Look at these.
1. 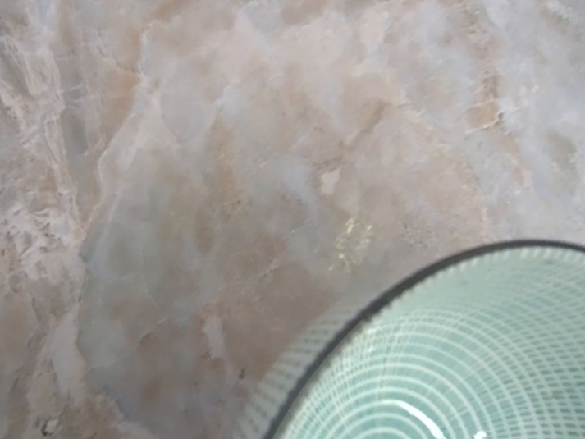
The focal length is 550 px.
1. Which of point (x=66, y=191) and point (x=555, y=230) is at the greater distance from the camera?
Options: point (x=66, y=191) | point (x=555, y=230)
point (x=555, y=230)
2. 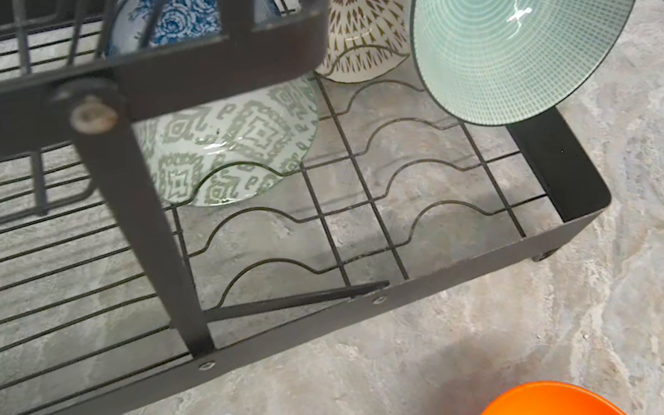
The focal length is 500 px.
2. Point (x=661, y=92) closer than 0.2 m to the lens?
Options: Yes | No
No
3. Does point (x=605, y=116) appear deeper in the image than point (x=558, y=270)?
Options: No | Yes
Yes
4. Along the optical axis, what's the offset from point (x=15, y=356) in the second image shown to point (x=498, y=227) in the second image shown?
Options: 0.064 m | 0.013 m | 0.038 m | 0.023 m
0.064 m
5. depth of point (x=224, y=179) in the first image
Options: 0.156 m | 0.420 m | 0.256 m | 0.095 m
0.156 m
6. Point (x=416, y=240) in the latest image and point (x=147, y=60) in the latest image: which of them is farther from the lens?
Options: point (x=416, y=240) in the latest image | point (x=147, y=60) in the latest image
point (x=416, y=240) in the latest image
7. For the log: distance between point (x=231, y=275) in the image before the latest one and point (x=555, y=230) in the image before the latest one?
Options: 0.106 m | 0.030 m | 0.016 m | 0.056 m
0.106 m
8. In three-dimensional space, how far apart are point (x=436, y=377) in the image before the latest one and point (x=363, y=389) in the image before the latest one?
0.018 m
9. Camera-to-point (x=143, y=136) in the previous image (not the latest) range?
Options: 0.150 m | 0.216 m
0.150 m
